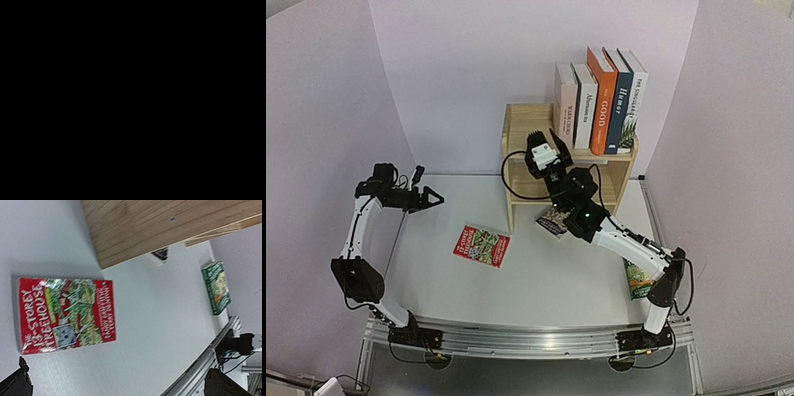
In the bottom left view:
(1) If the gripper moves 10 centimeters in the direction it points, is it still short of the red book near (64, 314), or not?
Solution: yes
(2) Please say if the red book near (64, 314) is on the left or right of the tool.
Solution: left
